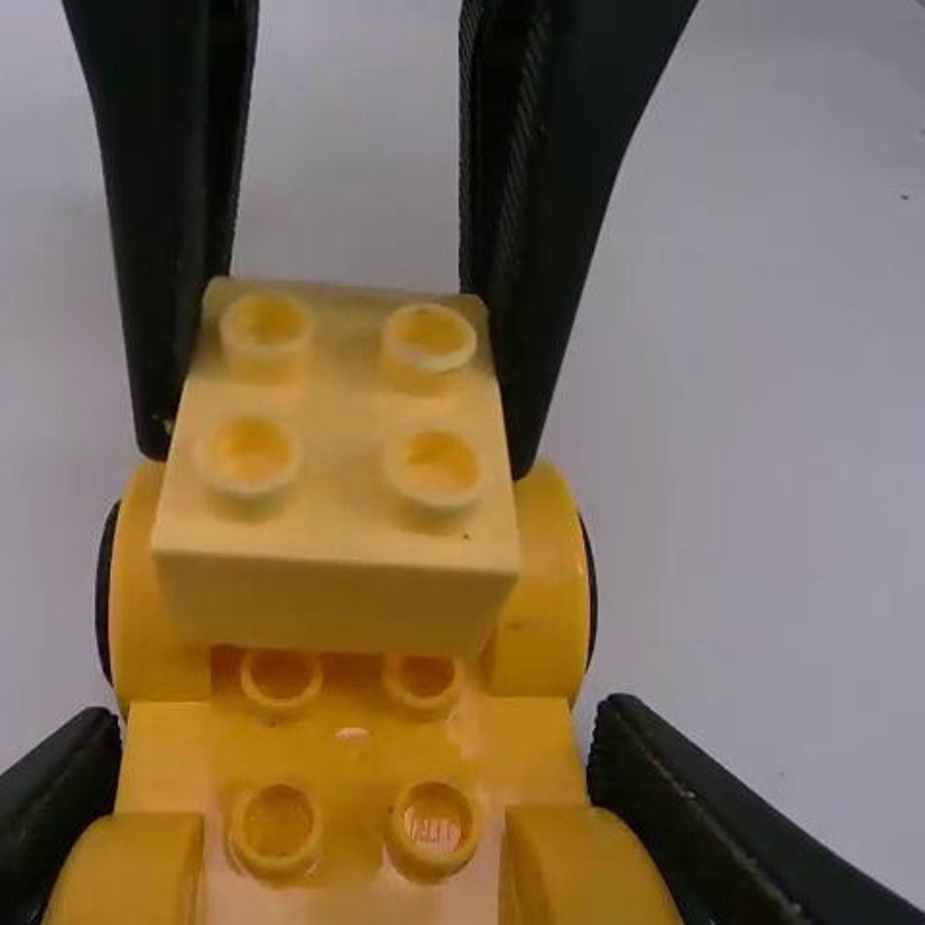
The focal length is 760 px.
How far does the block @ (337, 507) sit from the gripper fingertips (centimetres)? Looks like 4.0cm.
